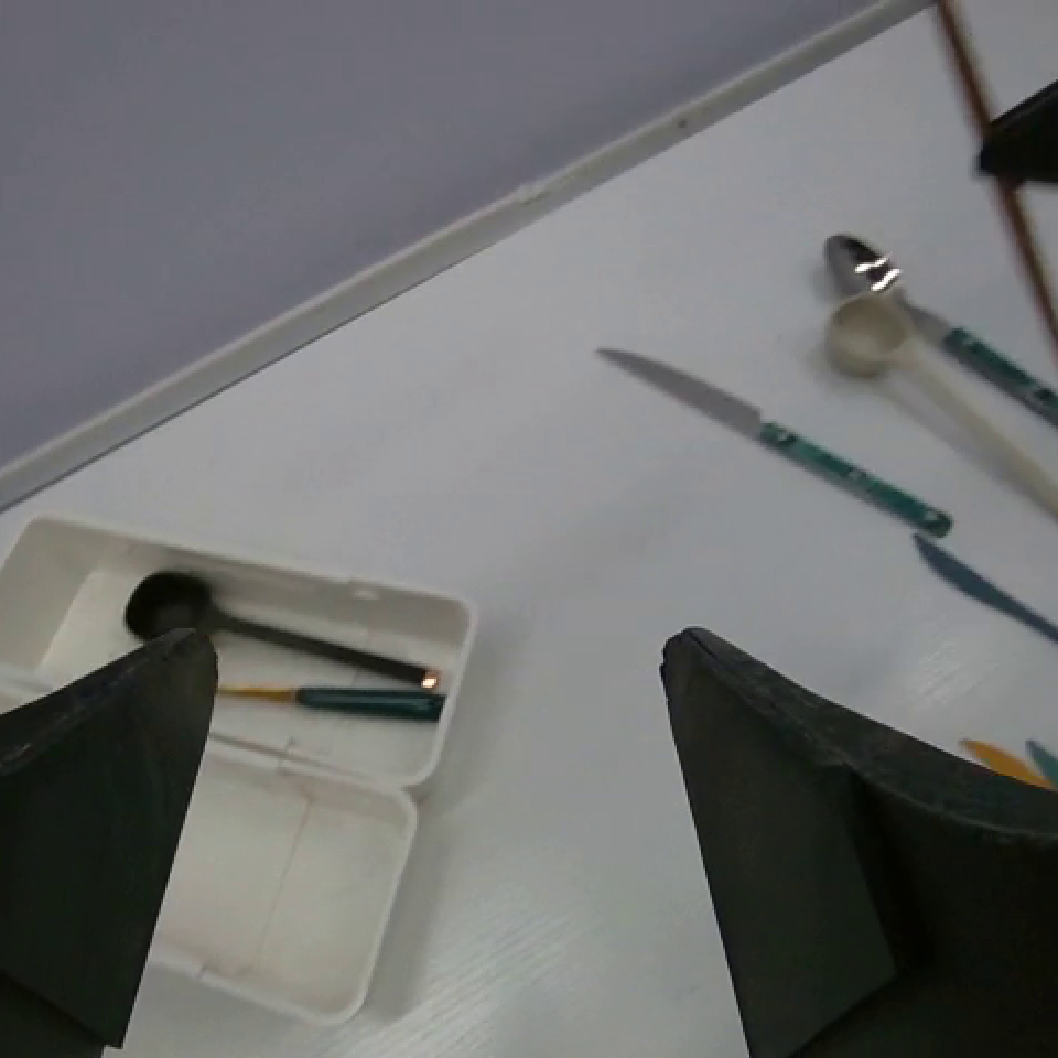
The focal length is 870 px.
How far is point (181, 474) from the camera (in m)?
0.562
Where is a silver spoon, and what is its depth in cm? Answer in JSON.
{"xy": [860, 265], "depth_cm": 54.1}
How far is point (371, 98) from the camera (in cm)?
54.6
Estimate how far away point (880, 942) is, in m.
0.071
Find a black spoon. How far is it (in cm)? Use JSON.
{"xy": [168, 600], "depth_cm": 48.6}
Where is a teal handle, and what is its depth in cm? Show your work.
Location: (781, 439)
Edge pixels: (760, 430), (949, 530)
Apparent size = √((949 − 760)² + (530 − 430)²) = 214 px
Real size ≈ 11.6 cm
Distance = focal length × real size / apparent size = 870 × 11.6 / 214 = 47.2 cm
